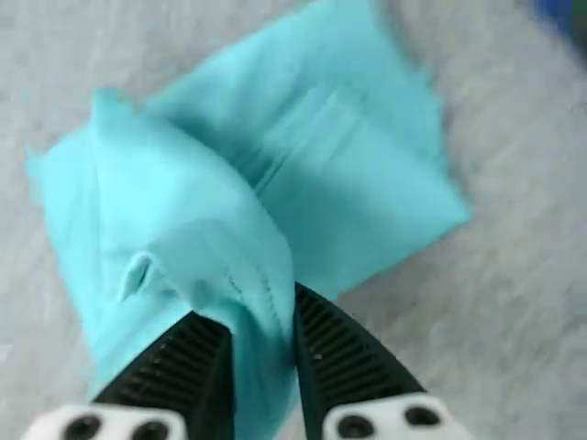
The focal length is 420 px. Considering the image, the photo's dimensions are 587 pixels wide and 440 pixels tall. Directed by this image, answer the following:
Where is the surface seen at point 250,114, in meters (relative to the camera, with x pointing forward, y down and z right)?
(0.187, -0.046, -0.015)

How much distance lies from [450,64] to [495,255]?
95 mm

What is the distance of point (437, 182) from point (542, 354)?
4.11 inches

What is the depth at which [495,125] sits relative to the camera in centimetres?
20.2

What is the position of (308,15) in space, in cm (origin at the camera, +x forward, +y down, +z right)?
(19.6, -9.4, 1.2)

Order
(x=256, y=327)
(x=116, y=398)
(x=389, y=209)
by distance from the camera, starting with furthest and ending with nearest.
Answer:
(x=389, y=209)
(x=256, y=327)
(x=116, y=398)

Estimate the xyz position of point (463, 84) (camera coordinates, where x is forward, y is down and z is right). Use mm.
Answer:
(201, -63, 86)

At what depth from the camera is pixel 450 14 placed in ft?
0.653

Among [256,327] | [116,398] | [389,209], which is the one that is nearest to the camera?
[116,398]

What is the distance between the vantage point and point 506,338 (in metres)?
0.206

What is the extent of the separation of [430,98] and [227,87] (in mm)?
95

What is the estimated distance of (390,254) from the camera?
0.193m

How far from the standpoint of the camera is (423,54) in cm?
20.0

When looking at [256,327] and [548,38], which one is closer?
[256,327]

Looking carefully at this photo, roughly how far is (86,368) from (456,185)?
0.660 feet

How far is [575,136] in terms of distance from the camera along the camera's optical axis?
0.663ft

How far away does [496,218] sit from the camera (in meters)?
0.204

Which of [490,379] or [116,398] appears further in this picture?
[490,379]

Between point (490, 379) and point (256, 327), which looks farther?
point (490, 379)

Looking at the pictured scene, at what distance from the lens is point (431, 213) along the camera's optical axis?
0.620 ft

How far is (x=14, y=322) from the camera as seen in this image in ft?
0.673

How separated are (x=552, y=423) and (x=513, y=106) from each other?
15.9cm

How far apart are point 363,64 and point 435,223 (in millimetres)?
80
